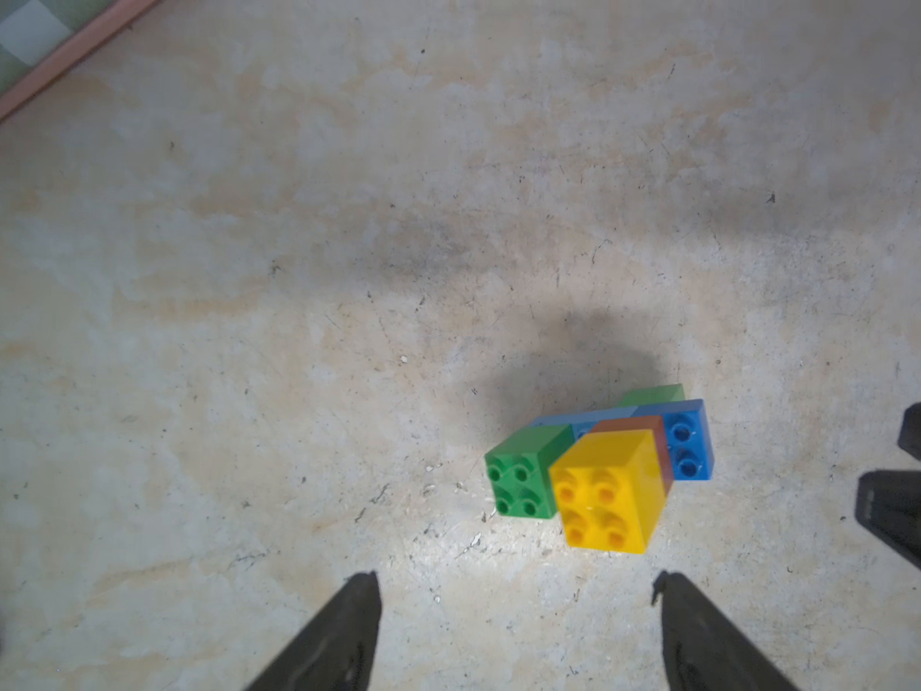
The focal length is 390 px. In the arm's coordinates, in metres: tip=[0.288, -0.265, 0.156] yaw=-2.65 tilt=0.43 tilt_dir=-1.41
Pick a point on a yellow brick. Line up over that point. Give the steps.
Yellow brick: pixel (606, 478)
Going straight down, the gripper lands at: (472, 439)
Gap right in the image ≈ 0.040 m
Gap up in the image ≈ 0.011 m, ignoring height (the point only appears below the landing spot because of the viewpoint)
Image right, in the arm's axes = (cos(yaw), sin(yaw)) = (cos(-2.65), sin(-2.65)) = (-0.882, -0.472)
Image up, in the arm's axes = (-sin(yaw), cos(yaw)) = (0.472, -0.882)
Move = gap right · image right + gap up · image up = 0.040 · (-0.882, -0.472) + 0.011 · (0.472, -0.882) = (-0.030, -0.029) m
Goal = tip + move = (0.288, -0.265) + (-0.030, -0.029) = (0.258, -0.294) m
Distance to move = √((-0.030)² + (-0.029)²) = 0.042 m
Lined up to begin with (within 0.02 m)? 0.042 ≥ 0.02, so no
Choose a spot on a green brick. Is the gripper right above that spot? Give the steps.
Green brick: pixel (518, 462)
Going straight down, the gripper lands at: (472, 439)
Gap right in the image ≈ 0.015 m
Gap up in the image ≈ 0.008 m, ignoring height (the point only appears below the landing spot because of the viewpoint)
Image right, in the arm's axes = (cos(yaw), sin(yaw)) = (cos(-2.65), sin(-2.65)) = (-0.882, -0.472)
Image up, in the arm's axes = (-sin(yaw), cos(yaw)) = (0.472, -0.882)
Move = gap right · image right + gap up · image up = 0.015 · (-0.882, -0.472) + 0.008 · (0.472, -0.882) = (-0.009, -0.014) m
Goal = tip + move = (0.288, -0.265) + (-0.009, -0.014) = (0.279, -0.279) m
Distance to move = √((-0.009)² + (-0.014)²) = 0.017 m
Lined up (within 0.02 m)? 0.017 < 0.02, so yes
